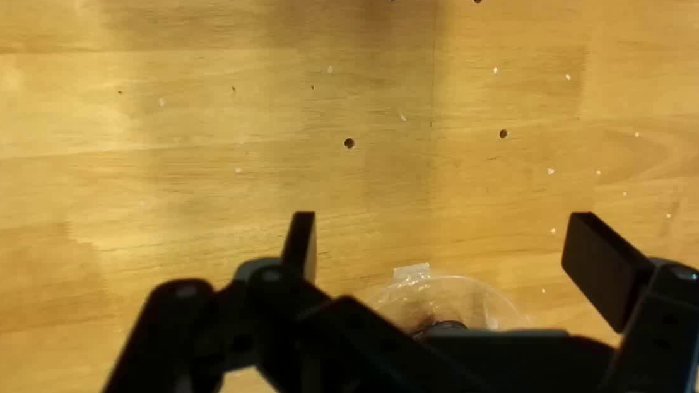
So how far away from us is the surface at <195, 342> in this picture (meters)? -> It's about 0.093 meters away.
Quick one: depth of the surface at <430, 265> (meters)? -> I'd say 0.498 meters.
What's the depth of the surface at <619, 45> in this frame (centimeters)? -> 47.2 centimeters, roughly.
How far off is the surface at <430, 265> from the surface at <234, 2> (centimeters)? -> I'd say 31.9 centimeters.
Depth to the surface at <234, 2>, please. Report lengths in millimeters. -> 380 millimeters, roughly.
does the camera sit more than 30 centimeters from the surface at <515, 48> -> Yes.
